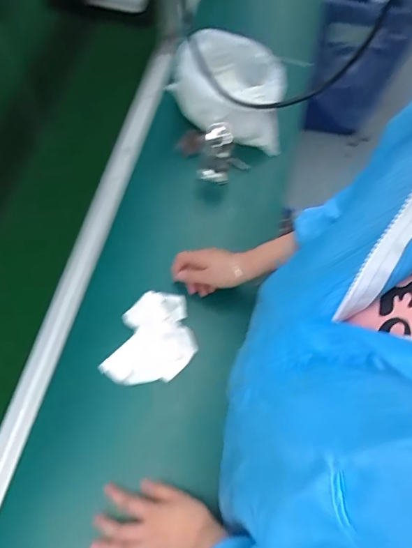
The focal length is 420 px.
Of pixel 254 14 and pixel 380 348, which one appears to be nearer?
pixel 380 348

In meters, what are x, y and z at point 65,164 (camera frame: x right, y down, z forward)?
(-0.456, -0.356, 1.363)

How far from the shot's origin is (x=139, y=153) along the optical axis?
0.79m

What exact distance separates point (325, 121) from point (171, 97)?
2.936 ft

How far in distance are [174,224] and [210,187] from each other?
0.14m

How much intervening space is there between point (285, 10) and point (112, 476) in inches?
50.08

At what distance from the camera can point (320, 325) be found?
296 mm

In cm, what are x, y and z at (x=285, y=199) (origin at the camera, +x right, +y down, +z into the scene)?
(16.3, -15.1, 85.2)

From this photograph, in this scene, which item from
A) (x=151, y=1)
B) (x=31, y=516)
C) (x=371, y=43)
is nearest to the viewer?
(x=31, y=516)

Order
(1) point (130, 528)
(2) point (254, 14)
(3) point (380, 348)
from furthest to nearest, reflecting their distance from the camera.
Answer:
(2) point (254, 14)
(1) point (130, 528)
(3) point (380, 348)

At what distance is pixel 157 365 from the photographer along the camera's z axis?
2.123 ft

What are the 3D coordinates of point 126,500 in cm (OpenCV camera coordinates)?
(-10.8, 30.7, 56.6)

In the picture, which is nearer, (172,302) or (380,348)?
(380,348)

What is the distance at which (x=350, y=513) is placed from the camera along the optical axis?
0.722ft

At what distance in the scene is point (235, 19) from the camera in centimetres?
100.3

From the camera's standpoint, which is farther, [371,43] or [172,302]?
[371,43]

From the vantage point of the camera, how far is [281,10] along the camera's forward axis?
1187 mm

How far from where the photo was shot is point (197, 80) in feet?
2.39

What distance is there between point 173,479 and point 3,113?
3.043 feet

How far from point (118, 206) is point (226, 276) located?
0.954ft

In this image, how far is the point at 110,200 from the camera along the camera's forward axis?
30.67 inches

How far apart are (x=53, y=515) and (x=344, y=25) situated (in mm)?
1274

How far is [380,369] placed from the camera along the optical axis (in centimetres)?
22.3
